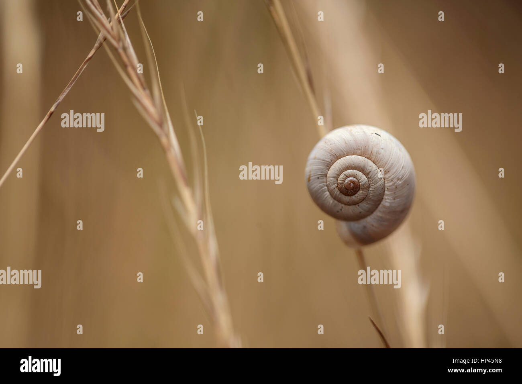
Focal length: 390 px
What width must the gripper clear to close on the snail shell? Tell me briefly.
I'd say 0.6 in.
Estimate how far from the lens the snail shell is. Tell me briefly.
1.8 in or so.
